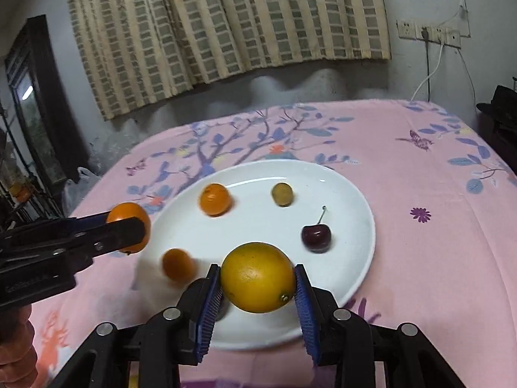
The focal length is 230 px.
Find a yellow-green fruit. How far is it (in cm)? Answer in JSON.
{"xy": [257, 272], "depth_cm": 10.6}
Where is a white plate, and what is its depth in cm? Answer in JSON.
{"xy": [338, 271], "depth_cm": 19.2}
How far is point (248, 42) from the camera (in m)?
0.748
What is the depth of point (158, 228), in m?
0.276
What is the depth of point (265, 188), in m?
0.312
